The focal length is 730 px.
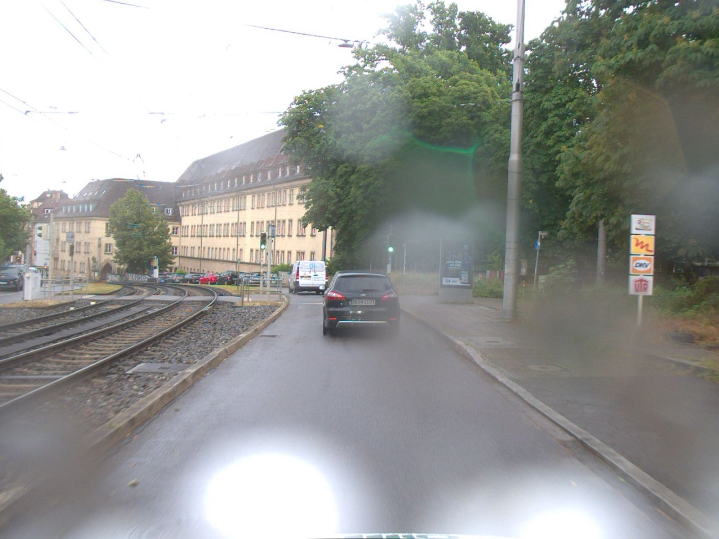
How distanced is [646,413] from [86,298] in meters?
29.6

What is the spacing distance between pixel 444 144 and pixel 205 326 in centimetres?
3940

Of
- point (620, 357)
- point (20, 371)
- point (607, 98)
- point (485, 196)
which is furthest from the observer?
point (485, 196)

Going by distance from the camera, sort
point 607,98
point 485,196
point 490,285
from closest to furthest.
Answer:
point 607,98 → point 490,285 → point 485,196

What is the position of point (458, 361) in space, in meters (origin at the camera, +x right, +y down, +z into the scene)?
(1.64, 1.45, 11.99)

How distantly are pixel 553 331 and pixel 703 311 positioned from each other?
3.55 m

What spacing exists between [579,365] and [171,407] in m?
6.46

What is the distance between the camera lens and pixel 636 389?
8905 mm

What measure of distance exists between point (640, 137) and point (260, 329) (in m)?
9.15

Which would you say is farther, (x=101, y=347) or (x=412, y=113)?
(x=412, y=113)

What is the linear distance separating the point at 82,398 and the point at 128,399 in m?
1.13

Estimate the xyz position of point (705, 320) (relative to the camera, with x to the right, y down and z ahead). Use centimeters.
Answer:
(657, 91, 1374)

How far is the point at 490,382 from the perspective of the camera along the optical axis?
9.96 m

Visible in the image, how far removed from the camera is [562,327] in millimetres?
16511

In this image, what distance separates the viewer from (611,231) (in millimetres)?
16016

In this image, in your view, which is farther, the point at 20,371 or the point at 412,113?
the point at 412,113

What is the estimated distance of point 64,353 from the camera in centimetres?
1301

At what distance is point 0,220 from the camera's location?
53789mm

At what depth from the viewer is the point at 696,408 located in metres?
7.65

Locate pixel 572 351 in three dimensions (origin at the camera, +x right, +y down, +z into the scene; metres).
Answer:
(3.75, 1.38, 12.78)

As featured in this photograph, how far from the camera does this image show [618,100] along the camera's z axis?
15.2 m

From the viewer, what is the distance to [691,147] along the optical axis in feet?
47.1

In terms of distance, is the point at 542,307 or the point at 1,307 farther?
the point at 1,307
